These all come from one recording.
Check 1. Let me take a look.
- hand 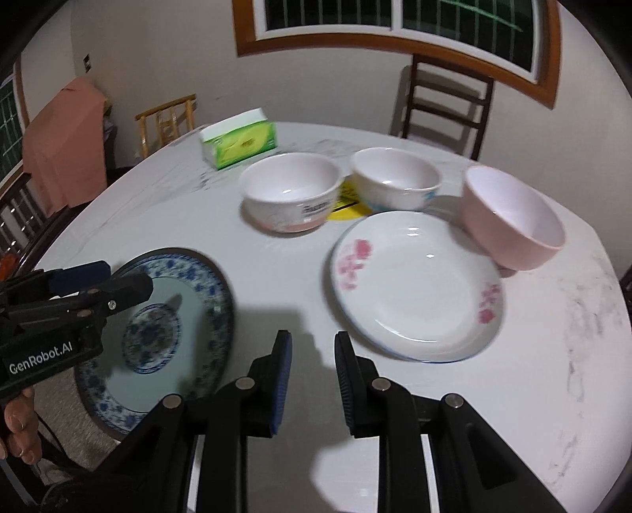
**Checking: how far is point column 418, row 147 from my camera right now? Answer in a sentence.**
Seen from the camera, point column 418, row 147 lies at a depth of 45.7 cm.

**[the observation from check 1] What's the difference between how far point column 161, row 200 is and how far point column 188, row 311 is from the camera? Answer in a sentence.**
Point column 161, row 200 sits deeper in the scene than point column 188, row 311, by 14.8 cm.

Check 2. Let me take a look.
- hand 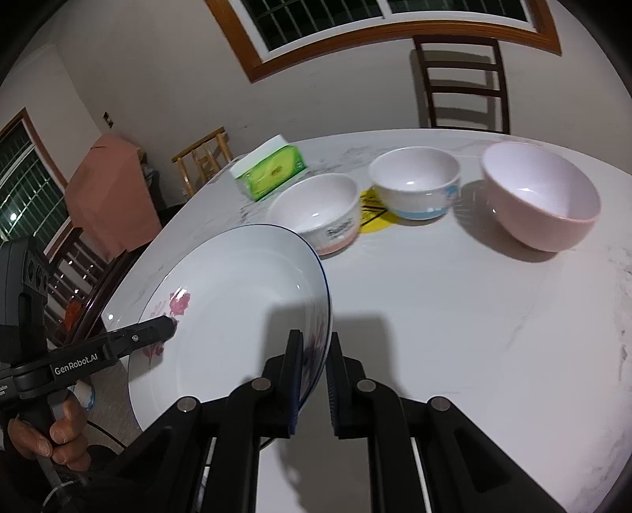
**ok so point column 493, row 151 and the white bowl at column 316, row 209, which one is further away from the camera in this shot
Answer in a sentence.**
Comparing point column 493, row 151 with the white bowl at column 316, row 209, the object at greater depth is the white bowl at column 316, row 209.

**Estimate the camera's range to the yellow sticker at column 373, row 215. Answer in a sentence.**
As far as I can tell, the yellow sticker at column 373, row 215 is 30.9 cm from the camera.

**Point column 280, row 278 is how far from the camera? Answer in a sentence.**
From the viewpoint of this photo, point column 280, row 278 is 16.3 cm away.

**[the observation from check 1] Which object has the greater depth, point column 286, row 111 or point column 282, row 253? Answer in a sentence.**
Comparing point column 282, row 253 and point column 286, row 111, the more distant object is point column 286, row 111.

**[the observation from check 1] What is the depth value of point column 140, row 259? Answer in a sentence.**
Relative to the camera, point column 140, row 259 sits at a depth of 22.6 cm.

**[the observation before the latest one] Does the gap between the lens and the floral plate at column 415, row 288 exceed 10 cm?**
yes

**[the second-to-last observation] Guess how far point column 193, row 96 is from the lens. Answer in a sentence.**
Relative to the camera, point column 193, row 96 sits at a depth of 101.0 cm.

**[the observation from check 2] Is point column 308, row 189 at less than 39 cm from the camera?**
yes

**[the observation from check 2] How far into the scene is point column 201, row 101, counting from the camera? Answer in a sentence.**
The camera's distance to point column 201, row 101 comes out to 114.1 cm.

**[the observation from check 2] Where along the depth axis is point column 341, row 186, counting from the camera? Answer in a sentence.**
The estimated depth of point column 341, row 186 from the camera is 29.1 cm.

